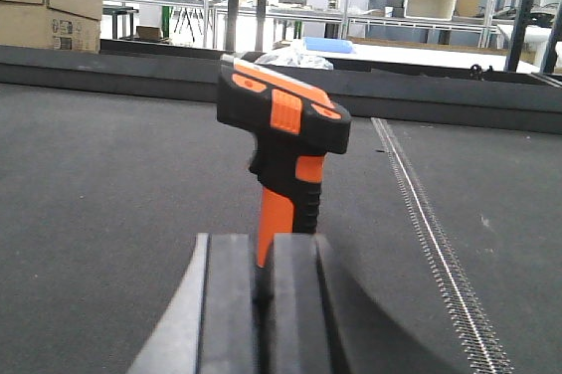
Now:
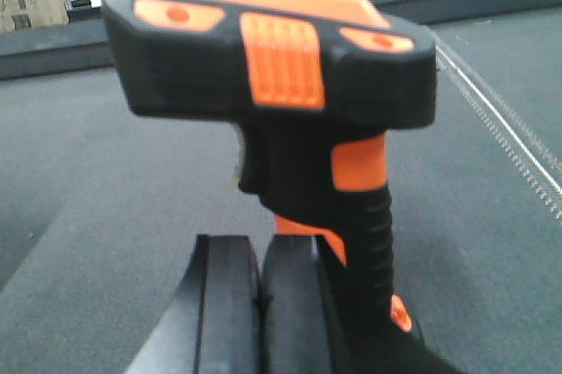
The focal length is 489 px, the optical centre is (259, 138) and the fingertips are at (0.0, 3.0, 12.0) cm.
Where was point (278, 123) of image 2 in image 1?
[275, 136]
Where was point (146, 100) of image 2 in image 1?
[228, 115]
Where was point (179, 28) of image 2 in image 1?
[248, 89]
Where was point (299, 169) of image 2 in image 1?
[281, 163]
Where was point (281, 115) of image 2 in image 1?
[279, 134]
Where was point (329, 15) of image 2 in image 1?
[309, 97]
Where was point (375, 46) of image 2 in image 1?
[324, 114]
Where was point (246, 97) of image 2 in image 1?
[267, 122]
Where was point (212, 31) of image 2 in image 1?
[260, 93]
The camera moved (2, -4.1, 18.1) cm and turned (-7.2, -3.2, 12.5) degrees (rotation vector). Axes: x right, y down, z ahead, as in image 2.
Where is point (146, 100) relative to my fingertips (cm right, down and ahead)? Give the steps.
Same point in image 1: (228, 115)
Lens distortion: small
Corrected for the turn = (228, 115) rotated by (7.2, 3.2, -12.5) degrees = (244, 58)
Parallax in x = 244 - 146 = 98 px
Pixels from centre = 244 - 259 = -15 px
Depth = (focal length · move right - pixels from centre · move ahead) / parallax = (489 · 2 - (-15) · 18.1) / 98 = (978 - (-271.5)) / 98 = 1249.5 / 98 = 12.8 cm
Right of the camera = (x - centre x) · depth / focal length = (146 - 259) · 12.8 / 489 = -3.0 cm
Down from the camera = (y - centre y) · depth / focal length = (100 - 138) · 12.8 / 489 = -1.0 cm
From the fingertips = (right, down, depth) - fingertips = (-3.0, -1.0, 12.8) - (0.0, 3.0, 12.0) = (-3.0, -4.0, 0.8) cm
Would closing now pinch that exact spot? no
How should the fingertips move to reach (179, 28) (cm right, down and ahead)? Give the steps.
Same point in image 1: (248, 89)
Lens distortion: small
Corrected for the turn = (248, 89) rotated by (7.2, 3.2, -12.5) degrees = (258, 27)
Parallax in x = 258 - 179 = 79 px
Pixels from centre = 258 - 259 = -1 px
Depth = (focal length · move right - pixels from centre · move ahead) / parallax = (489 · 2 - (-1) · 18.1) / 79 = (978 - (-18.1)) / 79 = 996.1 / 79 = 12.6 cm
Right of the camera = (x - centre x) · depth / focal length = (179 - 259) · 12.6 / 489 = -2.1 cm
Down from the camera = (y - centre y) · depth / focal length = (28 - 138) · 12.6 / 489 = -2.8 cm
From the fingertips = (right, down, depth) - fingertips = (-2.1, -2.8, 12.6) - (0.0, 3.0, 12.0) = (-2.1, -5.8, 0.6) cm
Would closing now pinch that exact spot? no
